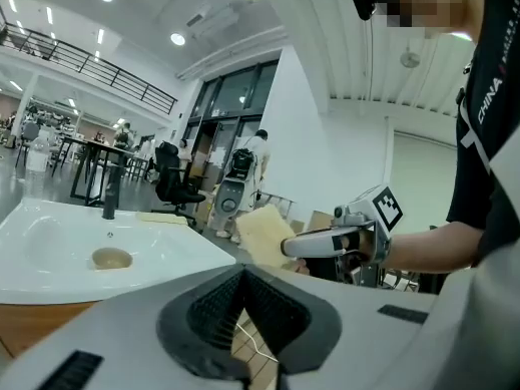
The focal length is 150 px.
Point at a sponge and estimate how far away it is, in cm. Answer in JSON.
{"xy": [265, 233], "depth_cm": 20.5}
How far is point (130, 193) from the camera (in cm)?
258.3
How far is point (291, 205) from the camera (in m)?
2.138
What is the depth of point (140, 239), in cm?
41.4
